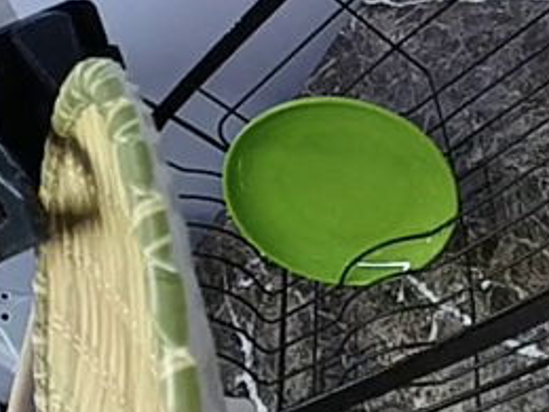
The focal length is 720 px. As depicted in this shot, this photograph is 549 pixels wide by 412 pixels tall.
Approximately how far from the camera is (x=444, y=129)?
0.52 m

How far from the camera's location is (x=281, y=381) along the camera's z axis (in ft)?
1.77

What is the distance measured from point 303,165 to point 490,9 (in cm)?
21.1

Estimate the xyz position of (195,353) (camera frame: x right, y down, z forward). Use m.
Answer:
(-0.009, 0.017, 0.079)

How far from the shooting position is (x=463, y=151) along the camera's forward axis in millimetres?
494

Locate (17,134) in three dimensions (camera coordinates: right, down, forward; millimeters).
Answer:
(-83, -24, 225)

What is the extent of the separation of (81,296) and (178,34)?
0.57 metres

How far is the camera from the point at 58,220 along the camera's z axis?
0.20 metres

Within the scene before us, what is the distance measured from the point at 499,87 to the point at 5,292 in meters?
0.40

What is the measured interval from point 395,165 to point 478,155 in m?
0.08

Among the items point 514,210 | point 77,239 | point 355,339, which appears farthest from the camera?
point 355,339

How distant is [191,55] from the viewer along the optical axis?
72.3 cm

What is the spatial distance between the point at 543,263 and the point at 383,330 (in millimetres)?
128

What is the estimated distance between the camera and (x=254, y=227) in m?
0.49

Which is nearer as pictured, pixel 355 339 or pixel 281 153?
pixel 281 153

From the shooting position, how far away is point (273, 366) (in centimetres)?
55.7

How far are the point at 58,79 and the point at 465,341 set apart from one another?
146mm

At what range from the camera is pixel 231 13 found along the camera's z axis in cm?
71.9

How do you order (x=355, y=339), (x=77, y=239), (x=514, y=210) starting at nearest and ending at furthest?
1. (x=77, y=239)
2. (x=514, y=210)
3. (x=355, y=339)

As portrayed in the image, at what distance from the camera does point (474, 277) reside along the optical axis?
43.3 cm

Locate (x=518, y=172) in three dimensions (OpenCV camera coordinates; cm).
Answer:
(15.4, -2.2, 44.0)

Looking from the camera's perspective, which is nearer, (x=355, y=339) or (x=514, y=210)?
(x=514, y=210)
